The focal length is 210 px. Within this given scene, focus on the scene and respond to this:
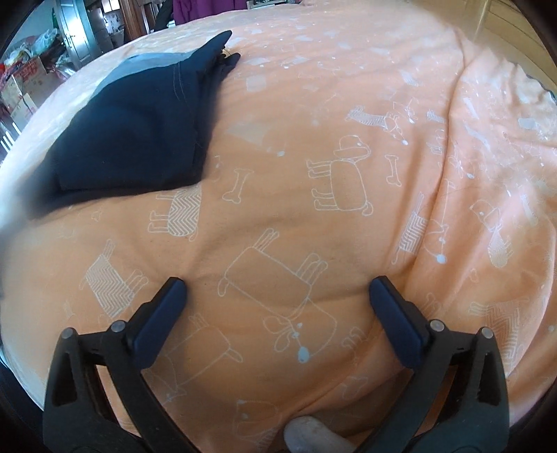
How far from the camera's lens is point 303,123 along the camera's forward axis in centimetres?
15.2

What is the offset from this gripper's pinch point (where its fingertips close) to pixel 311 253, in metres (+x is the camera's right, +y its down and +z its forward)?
(0.017, -0.022, -0.023)

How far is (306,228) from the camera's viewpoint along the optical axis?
0.11 metres

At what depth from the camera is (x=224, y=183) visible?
0.419 feet

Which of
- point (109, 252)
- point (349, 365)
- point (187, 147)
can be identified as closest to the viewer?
point (349, 365)

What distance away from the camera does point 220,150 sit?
0.472ft

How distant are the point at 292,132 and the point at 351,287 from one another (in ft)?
0.37

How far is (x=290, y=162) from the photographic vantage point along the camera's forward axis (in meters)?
0.13

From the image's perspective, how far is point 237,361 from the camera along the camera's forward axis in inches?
3.29

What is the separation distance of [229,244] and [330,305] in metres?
0.06

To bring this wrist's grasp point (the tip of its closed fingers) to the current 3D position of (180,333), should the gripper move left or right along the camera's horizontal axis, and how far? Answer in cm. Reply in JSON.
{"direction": "left", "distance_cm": 4.8}

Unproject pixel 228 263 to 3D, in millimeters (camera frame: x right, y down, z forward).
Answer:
(-23, 20, 105)

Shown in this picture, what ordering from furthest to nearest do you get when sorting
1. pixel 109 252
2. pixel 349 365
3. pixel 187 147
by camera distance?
pixel 187 147
pixel 109 252
pixel 349 365

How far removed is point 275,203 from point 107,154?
5.58 inches

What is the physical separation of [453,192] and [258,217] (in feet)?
0.43

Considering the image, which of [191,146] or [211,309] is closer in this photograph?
[211,309]

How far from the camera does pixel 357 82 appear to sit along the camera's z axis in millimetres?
185

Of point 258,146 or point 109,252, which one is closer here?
point 109,252

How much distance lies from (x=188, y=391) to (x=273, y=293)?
0.07 m

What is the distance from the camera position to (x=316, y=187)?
0.403ft

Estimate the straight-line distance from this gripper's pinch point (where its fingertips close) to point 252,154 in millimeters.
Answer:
84

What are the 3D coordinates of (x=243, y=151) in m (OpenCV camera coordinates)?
(-0.022, -0.050, 0.141)

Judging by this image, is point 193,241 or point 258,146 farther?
point 258,146

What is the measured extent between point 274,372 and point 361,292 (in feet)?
0.18

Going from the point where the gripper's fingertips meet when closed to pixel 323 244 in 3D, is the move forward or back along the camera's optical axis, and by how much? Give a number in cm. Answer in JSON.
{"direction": "back", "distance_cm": 2.2}

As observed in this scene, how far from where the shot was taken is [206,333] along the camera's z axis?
89mm

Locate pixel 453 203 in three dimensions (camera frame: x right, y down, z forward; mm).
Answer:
(118, -13, 106)
